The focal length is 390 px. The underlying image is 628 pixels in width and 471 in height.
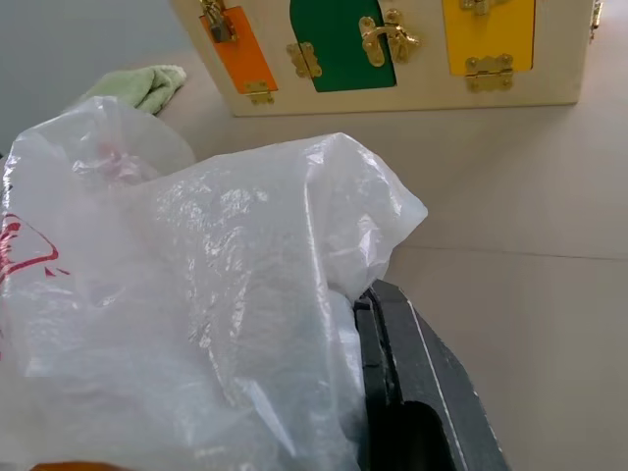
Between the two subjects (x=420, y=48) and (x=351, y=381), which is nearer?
(x=351, y=381)

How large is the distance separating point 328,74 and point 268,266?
0.265m

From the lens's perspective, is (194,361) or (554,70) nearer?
(194,361)

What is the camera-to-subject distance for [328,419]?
0.061m

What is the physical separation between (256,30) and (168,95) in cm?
24.8

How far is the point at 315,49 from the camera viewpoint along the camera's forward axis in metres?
0.291

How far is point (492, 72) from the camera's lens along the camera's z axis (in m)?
0.248

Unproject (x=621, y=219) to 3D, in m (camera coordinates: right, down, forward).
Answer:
(0.144, -0.007, 0.176)

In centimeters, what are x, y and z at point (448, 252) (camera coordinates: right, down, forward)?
(7.1, 0.9, 19.6)

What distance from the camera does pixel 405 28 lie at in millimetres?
251

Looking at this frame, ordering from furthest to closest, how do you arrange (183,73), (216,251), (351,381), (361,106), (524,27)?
(183,73) > (361,106) > (524,27) > (216,251) > (351,381)

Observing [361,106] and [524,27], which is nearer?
[524,27]

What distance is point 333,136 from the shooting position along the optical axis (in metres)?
0.098

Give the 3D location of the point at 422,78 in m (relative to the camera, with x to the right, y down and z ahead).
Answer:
(0.081, -0.112, 0.273)

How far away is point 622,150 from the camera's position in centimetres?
20.1

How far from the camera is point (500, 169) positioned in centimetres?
22.3

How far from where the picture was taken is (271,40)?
30.1cm

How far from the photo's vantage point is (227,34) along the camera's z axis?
1.015 feet

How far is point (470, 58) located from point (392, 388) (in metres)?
0.250

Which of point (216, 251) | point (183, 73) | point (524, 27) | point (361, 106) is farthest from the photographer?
point (183, 73)

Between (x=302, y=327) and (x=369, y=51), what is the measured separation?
256 millimetres

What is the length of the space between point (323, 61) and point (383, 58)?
4.8 centimetres

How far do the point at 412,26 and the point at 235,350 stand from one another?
0.820 ft
